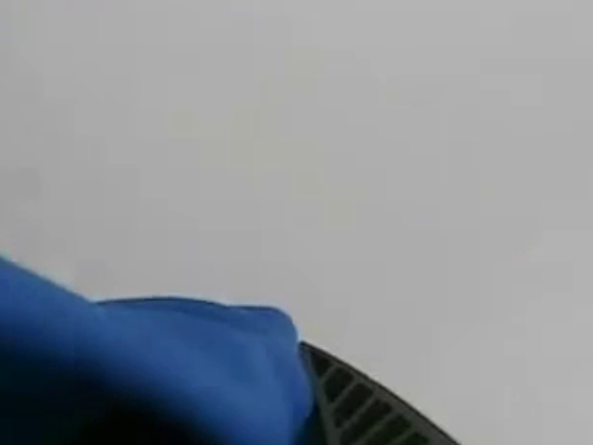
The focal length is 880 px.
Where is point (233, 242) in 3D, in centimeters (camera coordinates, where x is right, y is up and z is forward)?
(-4.0, -1.3, 55.3)

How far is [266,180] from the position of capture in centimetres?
53.6

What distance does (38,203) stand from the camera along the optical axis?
59.5cm

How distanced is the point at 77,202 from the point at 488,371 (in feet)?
0.931

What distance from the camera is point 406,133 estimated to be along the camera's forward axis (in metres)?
0.502

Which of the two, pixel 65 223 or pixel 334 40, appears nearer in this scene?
pixel 334 40

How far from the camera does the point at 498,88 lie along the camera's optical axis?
0.478 metres

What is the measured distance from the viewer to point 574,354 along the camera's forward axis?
493 millimetres

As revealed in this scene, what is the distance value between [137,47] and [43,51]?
0.197ft

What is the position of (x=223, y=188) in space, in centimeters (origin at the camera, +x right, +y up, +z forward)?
(-4.5, 2.1, 54.6)

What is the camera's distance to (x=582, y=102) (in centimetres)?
46.4

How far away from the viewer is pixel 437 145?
0.497m

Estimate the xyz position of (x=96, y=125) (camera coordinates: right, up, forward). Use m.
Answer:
(-0.127, 0.062, 0.566)

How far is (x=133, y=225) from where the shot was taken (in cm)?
57.0

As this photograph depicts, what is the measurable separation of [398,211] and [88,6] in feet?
0.741

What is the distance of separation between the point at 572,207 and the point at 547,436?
0.446 ft

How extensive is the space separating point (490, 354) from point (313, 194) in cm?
14.1

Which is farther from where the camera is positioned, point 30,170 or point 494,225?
point 30,170

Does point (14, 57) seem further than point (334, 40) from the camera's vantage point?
Yes

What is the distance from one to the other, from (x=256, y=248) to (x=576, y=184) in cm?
19.6

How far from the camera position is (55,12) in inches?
21.35
